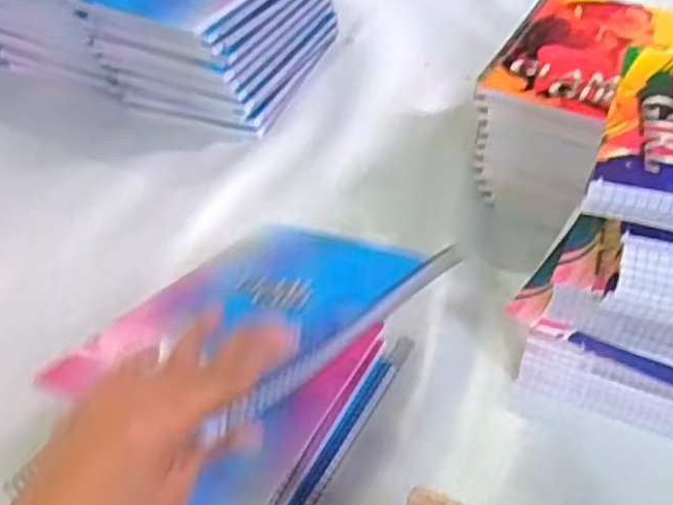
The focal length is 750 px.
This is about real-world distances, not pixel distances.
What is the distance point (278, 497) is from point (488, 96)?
36.2 cm

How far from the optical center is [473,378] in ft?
1.773

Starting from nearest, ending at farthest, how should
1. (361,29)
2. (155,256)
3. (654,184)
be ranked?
(654,184) → (155,256) → (361,29)

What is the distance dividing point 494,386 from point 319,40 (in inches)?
19.56

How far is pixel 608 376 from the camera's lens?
50.0 cm

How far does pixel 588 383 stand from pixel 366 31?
58.4cm

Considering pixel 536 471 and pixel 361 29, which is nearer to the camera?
pixel 536 471

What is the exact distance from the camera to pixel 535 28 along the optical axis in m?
0.697

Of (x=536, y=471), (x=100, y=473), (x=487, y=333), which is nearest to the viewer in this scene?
(x=100, y=473)

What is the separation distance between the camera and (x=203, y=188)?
29.30 inches

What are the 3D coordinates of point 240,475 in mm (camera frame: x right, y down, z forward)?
(-57, 134, 451)

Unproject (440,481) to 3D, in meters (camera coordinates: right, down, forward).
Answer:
(0.069, 0.152, 0.482)

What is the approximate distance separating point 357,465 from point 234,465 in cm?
8.9

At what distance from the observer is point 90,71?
2.857 feet

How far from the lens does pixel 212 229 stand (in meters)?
0.704

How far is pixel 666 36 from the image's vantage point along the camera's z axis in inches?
26.72

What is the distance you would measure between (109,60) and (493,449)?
1.870 ft

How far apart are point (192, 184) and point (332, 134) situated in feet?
0.498

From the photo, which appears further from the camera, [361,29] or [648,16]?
[361,29]

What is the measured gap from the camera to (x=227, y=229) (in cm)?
70.2

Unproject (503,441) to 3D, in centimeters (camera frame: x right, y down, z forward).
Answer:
(11.7, 13.2, 50.4)

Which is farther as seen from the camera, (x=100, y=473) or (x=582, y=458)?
(x=582, y=458)

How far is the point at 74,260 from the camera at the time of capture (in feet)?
2.227
